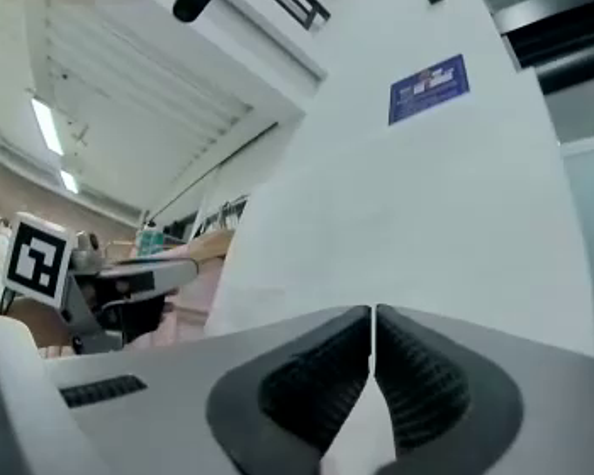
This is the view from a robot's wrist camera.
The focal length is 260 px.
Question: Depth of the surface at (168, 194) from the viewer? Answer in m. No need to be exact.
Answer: Maybe 4.1m.

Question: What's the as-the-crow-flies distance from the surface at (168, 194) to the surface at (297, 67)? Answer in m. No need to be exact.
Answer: Straight line: 3.4m.

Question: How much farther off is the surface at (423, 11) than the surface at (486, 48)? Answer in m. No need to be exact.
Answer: The surface at (423, 11) is farther by 0.3m.

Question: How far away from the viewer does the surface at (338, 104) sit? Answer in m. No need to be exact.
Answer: Somewhere near 1.1m.

